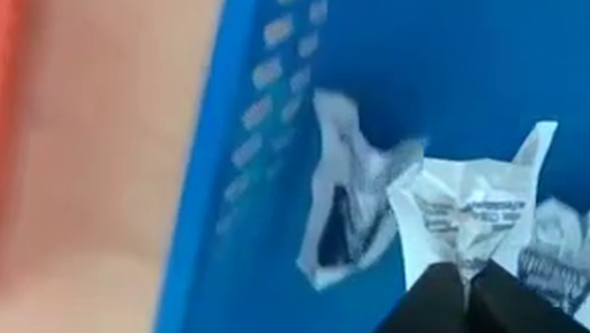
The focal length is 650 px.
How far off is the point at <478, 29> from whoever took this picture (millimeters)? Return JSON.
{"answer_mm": 136}
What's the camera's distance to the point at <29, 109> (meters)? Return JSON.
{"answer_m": 0.16}
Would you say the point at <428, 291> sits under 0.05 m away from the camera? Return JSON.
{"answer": false}
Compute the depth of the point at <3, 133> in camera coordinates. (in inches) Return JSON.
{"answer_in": 7}
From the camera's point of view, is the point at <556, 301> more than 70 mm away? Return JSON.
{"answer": true}
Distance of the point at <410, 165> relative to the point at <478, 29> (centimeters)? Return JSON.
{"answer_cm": 3}
